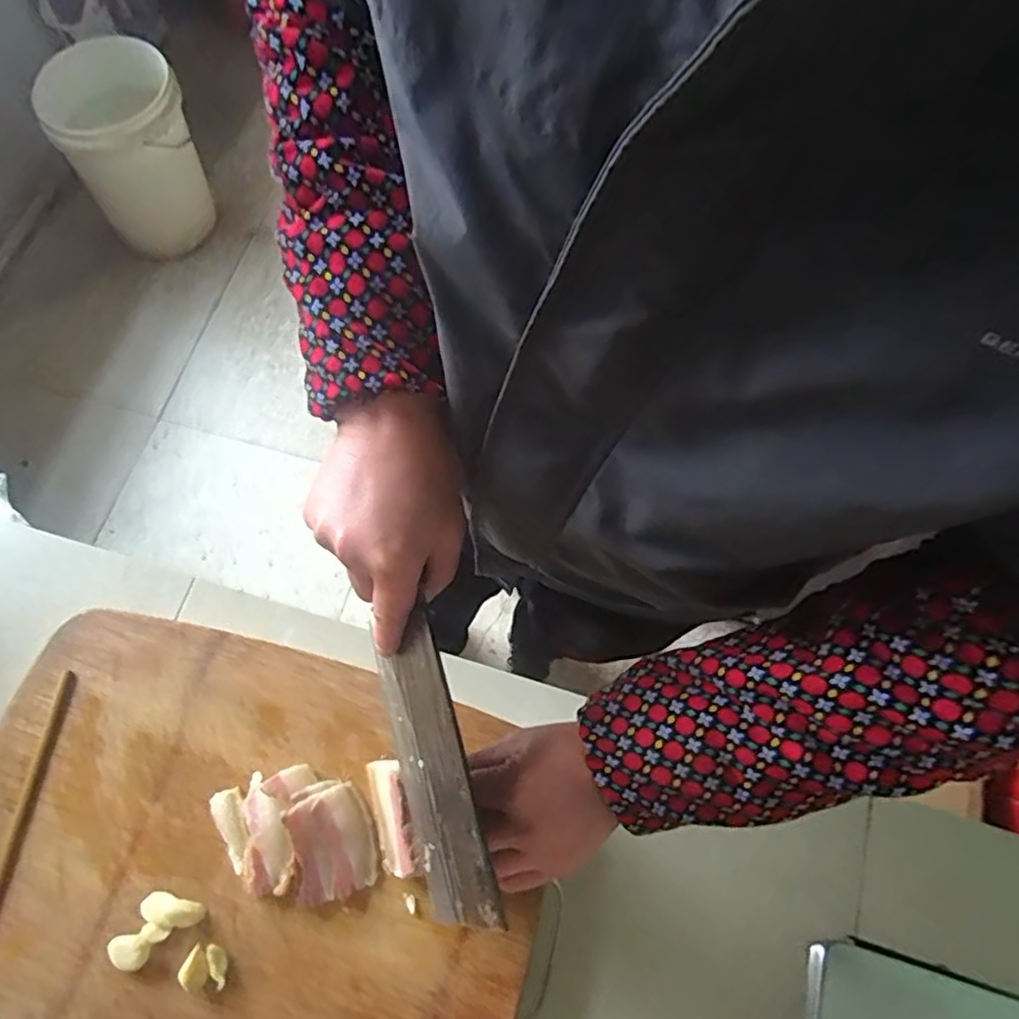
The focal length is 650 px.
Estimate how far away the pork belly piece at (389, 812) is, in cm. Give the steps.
Opposite edges: (380, 759), (404, 880)
True span ≈ 8.7 cm
Apparent span = √((404 - 380)² + (880 - 759)²) = 123 px
Distance = focal length · true span / apparent span = 650 · 8.7 / 123 = 46.0 cm
